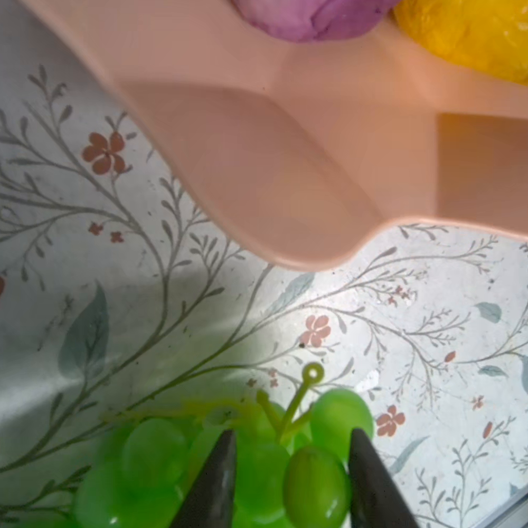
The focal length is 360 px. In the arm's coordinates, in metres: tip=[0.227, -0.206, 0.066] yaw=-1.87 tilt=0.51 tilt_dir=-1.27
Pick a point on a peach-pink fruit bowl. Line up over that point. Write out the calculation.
Peach-pink fruit bowl: pixel (320, 144)
Spot straight below the gripper: (287, 453)
Offset right in the image ≈ 0.018 m
Offset up in the image ≈ 0.076 m
Image right, in the arm's axes = (cos(yaw), sin(yaw)) = (cos(-1.87), sin(-1.87)) = (-0.295, -0.956)
Image up, in the arm's axes = (-sin(yaw), cos(yaw)) = (0.956, -0.295)
Move = offset right × image right + offset up × image up = 0.018 × (-0.295, -0.956) + 0.076 × (0.956, -0.295) = (0.067, -0.040) m
Goal = tip + move = (0.227, -0.206) + (0.067, -0.040) = (0.294, -0.246) m
Distance to move = √(0.067² + (-0.040)²) = 0.078 m
Lined up to begin with (within 0.02 m)? 0.078 ≥ 0.02, so no
